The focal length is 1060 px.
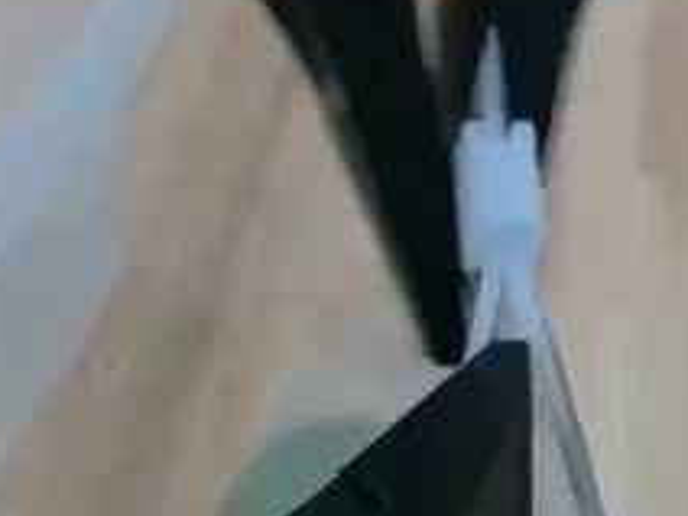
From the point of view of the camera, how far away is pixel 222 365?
1.196ft

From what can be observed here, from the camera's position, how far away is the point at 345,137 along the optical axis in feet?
0.437

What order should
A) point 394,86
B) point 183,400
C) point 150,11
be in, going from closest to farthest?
point 394,86, point 183,400, point 150,11

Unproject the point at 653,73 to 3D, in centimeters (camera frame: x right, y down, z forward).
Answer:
(13.3, -7.9, 43.5)

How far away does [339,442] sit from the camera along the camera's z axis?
0.355 meters

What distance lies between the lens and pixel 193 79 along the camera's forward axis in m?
0.415

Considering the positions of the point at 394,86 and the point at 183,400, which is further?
the point at 183,400

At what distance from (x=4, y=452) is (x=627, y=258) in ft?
0.728

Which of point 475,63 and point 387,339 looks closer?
point 475,63

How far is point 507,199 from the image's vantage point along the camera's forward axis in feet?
0.429

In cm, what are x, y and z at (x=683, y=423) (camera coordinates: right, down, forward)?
(12.1, 6.0, 36.5)

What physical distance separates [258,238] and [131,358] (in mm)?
60

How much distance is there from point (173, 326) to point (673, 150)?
0.679 ft

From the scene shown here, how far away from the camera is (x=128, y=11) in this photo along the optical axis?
1.400 ft

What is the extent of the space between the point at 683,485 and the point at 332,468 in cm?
12.0

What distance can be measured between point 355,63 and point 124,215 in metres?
0.271

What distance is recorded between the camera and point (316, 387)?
363 millimetres

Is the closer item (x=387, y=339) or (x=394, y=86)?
(x=394, y=86)

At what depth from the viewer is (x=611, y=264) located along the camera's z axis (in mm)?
392

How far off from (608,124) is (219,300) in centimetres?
17.1

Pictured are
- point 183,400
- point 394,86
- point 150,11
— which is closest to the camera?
point 394,86

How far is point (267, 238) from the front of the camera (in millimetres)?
387

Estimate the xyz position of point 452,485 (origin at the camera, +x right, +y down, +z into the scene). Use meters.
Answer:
(0.008, 0.016, 0.073)
